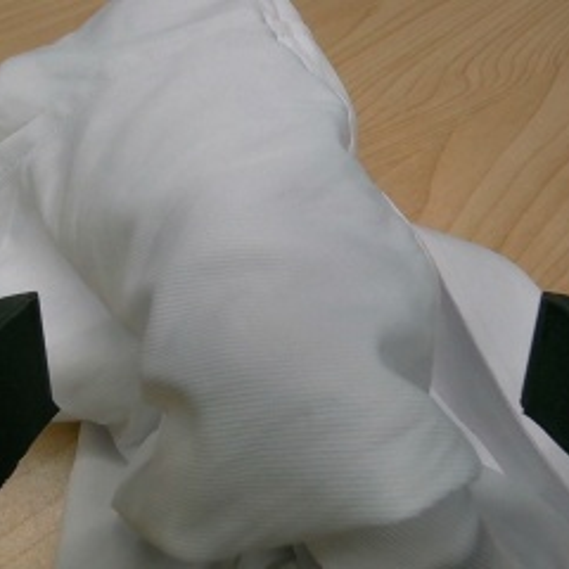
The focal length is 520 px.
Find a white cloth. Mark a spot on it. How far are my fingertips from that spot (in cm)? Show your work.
Where the fingertips would meet: pixel (278, 319), depth ~ 11.4 cm
White cloth: pixel (160, 195), depth ~ 9.6 cm
Forward = object depth - fingertip depth = 9.6 - 11.4 = -1.8 cm
Right of the fingertips ~ -2.4 cm
Down from the fingertips ~ -2.4 cm
Total distance = sqrt(forward**2 + right**2 + down**2) = sqrt((-1.8)**2 + (-2.4)**2 + (-2.4)**2) = 3.8 cm
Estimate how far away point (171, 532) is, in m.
0.08
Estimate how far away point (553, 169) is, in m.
0.21
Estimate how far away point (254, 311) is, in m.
0.07
